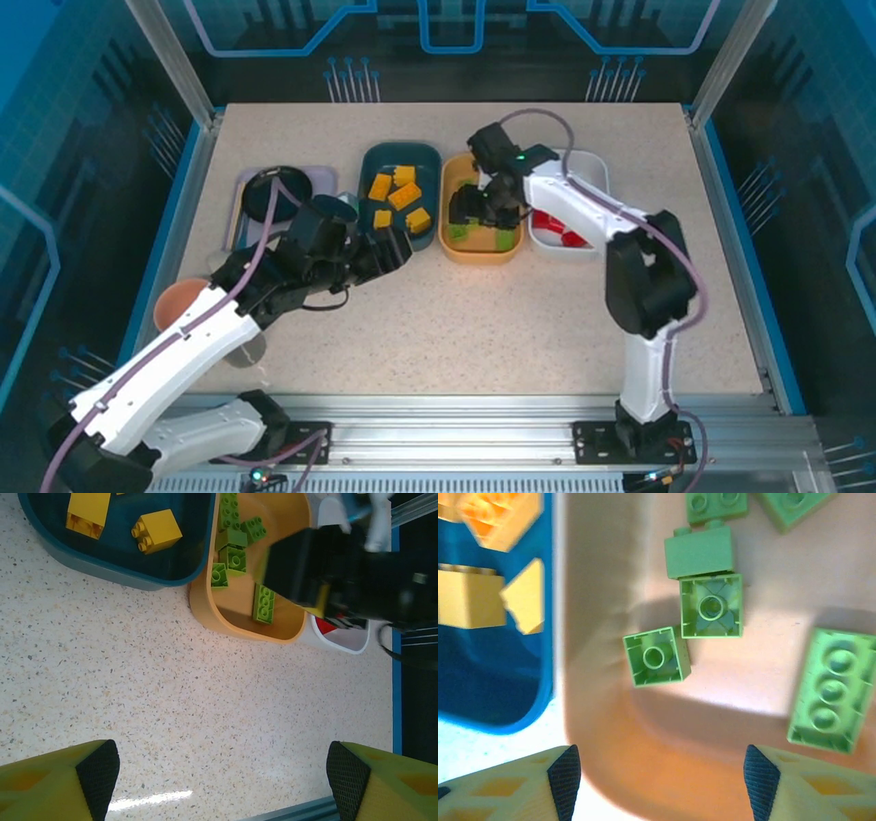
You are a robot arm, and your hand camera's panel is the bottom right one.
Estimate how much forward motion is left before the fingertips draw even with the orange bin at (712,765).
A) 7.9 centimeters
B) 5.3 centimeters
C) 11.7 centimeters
B
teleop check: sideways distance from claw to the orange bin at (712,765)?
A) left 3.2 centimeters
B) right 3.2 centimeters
B
